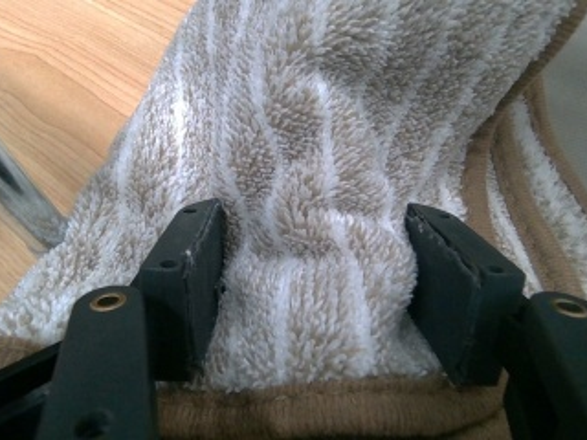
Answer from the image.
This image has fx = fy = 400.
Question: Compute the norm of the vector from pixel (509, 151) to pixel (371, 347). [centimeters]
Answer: 10.0 cm

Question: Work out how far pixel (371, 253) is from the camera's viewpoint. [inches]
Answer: 3.5 in

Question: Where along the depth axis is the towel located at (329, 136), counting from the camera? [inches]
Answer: 3.8 in

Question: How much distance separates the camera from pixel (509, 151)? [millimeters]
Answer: 144 mm

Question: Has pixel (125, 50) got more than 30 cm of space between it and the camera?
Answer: nope

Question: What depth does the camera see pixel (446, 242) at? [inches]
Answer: 3.3 in

